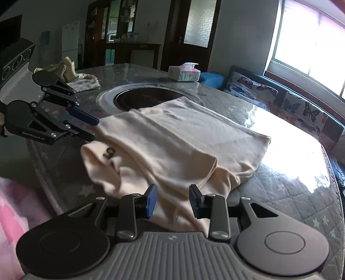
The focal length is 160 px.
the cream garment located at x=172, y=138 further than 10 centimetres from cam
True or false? true
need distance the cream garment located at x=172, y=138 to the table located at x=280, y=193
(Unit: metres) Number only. 0.211
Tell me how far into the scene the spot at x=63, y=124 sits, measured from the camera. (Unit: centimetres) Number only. 18.3
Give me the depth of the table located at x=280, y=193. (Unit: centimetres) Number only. 21.8
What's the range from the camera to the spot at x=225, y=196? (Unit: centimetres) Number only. 18.5
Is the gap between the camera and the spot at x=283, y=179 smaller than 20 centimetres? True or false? false
